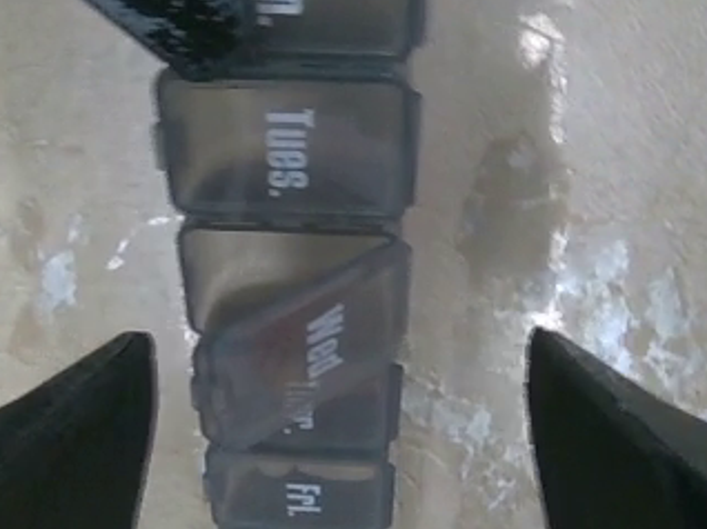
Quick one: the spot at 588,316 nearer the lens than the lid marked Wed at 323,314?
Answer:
Nope.
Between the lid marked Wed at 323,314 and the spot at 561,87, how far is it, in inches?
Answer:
3.2 inches.
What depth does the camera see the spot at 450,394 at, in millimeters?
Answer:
215 millimeters.
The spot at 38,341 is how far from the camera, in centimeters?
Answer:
22.0 centimeters.
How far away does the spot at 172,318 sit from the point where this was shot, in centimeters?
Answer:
21.6 centimeters.
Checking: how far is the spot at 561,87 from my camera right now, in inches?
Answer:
7.6 inches.
